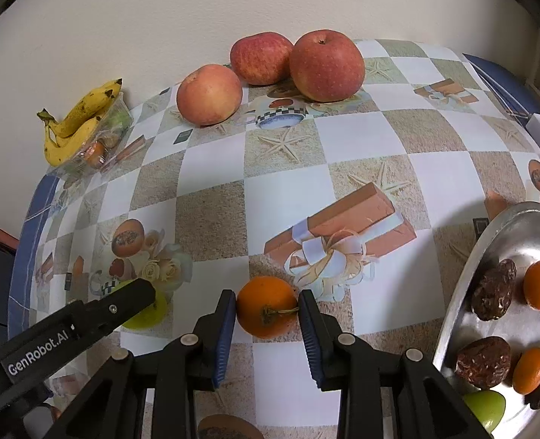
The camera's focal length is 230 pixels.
The camera sees point column 418, row 243 at a depth of 13.0 centimeters.
Relative to the camera, point column 344, row 314 sits at a depth of 12.8 centimeters.
Measured from the camera, point column 118, row 328 is 16.3 centimeters away.
The distance from the camera to point column 367, row 98 comes out to 19.8 centimeters.
Between point column 265, row 417 and point column 165, row 318, the one that lies farther from the camera is point column 165, row 318.
Looking through the camera, point column 141, row 299 is about 12.0 centimeters away.
